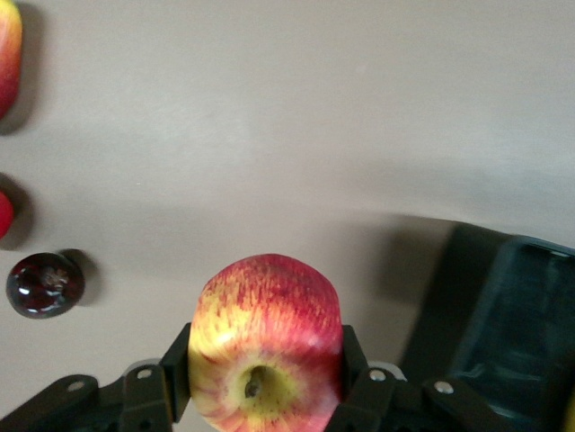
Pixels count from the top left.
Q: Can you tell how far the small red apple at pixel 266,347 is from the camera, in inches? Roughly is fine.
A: 5 in from the camera.
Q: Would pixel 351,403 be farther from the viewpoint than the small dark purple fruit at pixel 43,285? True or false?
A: false
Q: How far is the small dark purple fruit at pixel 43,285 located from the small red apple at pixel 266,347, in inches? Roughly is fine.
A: Roughly 11 in in a straight line.
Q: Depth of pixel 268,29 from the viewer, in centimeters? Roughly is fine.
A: Depth: 30 cm.
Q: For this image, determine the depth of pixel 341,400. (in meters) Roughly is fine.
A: Roughly 0.13 m from the viewpoint.
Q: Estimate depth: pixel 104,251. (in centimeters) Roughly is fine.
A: Pixel 104,251 sits about 35 cm away.
